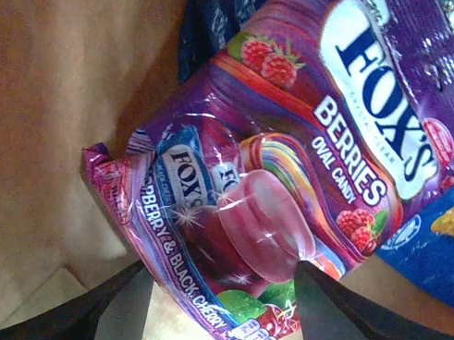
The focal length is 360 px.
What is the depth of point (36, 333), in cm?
7.6
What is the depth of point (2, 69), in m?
0.125
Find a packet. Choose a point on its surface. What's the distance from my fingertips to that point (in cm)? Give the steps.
Where the fingertips would meet: pixel (221, 269), depth ≈ 14.9 cm
Packet: pixel (334, 119), depth ≈ 12.0 cm
Forward = object depth - fingertip depth = 12.0 - 14.9 = -2.9 cm
Right of the fingertips ≈ 3.9 cm
Down from the fingertips ≈ -5.4 cm
Distance = √(forward² + right² + down²) = √((-2.9)² + 3.9² + (-5.4)²) = 7.3 cm
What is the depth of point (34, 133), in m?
0.130
